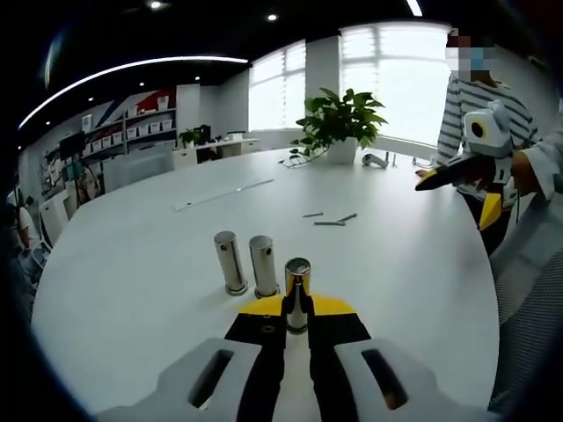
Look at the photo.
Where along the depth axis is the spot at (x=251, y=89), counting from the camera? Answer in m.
3.566 m

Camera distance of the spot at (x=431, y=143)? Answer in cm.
168.0 cm

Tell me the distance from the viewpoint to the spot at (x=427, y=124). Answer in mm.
1620 mm

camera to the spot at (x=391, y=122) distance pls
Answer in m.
1.958 m

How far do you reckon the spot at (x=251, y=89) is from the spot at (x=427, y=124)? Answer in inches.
148.1 in

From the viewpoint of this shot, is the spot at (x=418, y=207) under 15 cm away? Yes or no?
No

